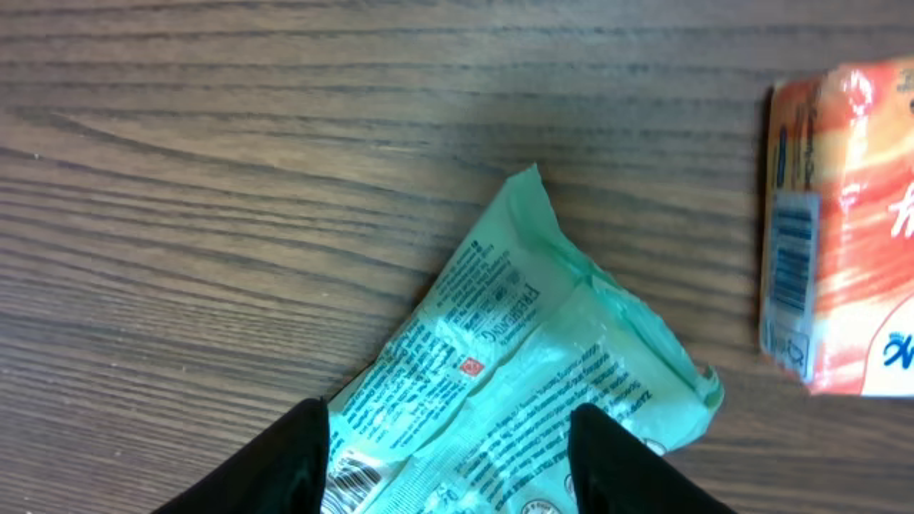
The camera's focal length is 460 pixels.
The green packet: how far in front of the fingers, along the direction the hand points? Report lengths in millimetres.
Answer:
25
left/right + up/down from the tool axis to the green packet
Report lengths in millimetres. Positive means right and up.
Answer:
19, 3
